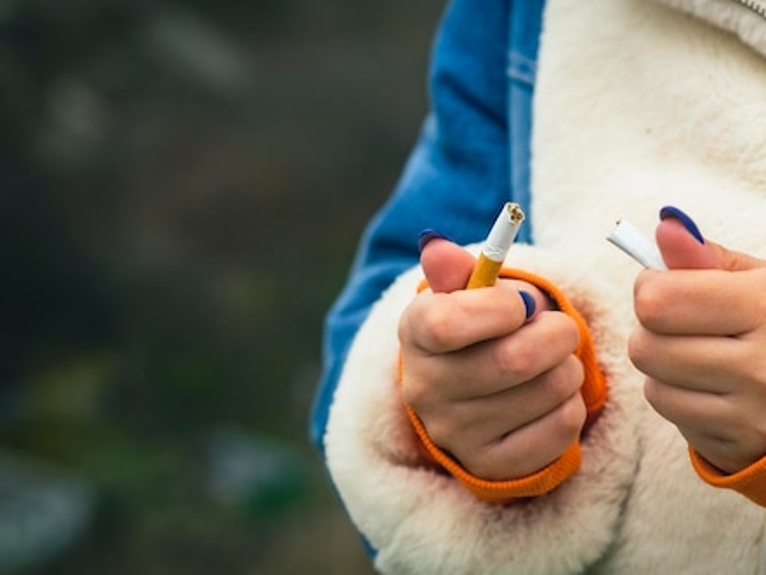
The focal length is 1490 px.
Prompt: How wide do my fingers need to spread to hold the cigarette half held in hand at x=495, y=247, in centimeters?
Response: 0.9 centimeters.

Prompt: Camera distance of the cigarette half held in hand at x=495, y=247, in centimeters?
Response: 53.8 centimeters.

